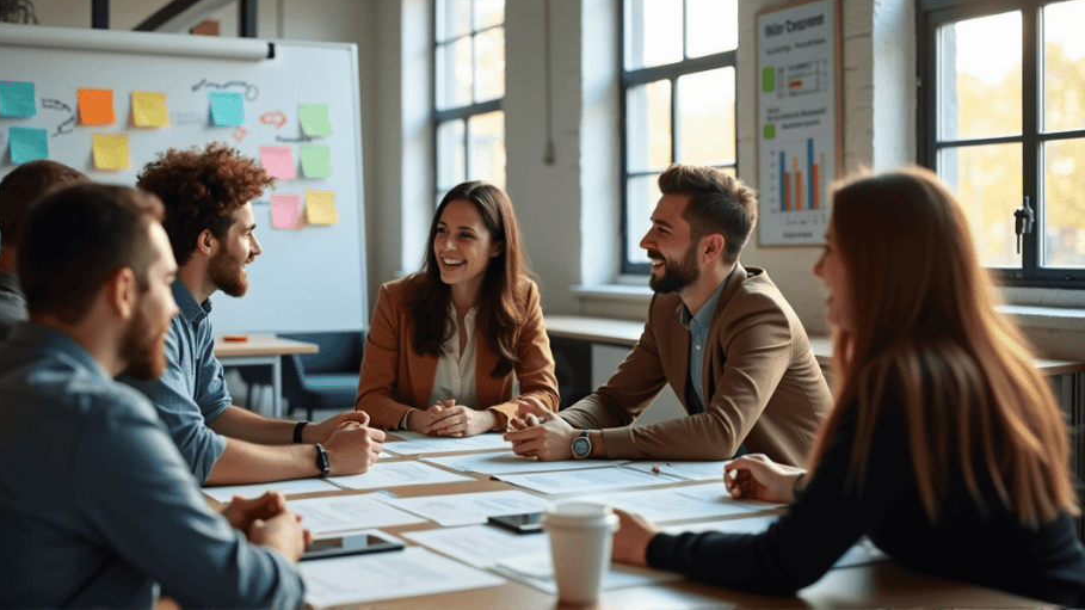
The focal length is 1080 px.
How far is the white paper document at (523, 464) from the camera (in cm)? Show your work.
Edges: (422, 459), (625, 461)
Actual size ≈ 38.8 cm
Apparent size = sqrt((625 - 422)^2 + (461 - 459)^2) = 203 px
Distance from the camera = focal length * actual size / apparent size = 1080 * 38.8 / 203 = 206.4 cm
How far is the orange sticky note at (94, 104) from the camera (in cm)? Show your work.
Edges: (78, 106), (113, 106)
Actual size ≈ 14.0 cm
Apparent size = 113 - 78 = 35 px
Distance from the camera = focal length * actual size / apparent size = 1080 * 14.0 / 35 = 432.0 cm
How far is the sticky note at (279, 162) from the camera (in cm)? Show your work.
Edges: (260, 161), (294, 161)
Actual size ≈ 14.6 cm
Apparent size = 294 - 260 = 34 px
Distance from the camera = focal length * actual size / apparent size = 1080 * 14.6 / 34 = 463.8 cm
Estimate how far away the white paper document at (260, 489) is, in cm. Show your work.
Edges: (208, 495), (332, 484)
Actual size ≈ 21.2 cm
Apparent size = sqrt((332 - 208)^2 + (495 - 484)^2) = 124 px
Distance from the camera = focal length * actual size / apparent size = 1080 * 21.2 / 124 = 184.6 cm
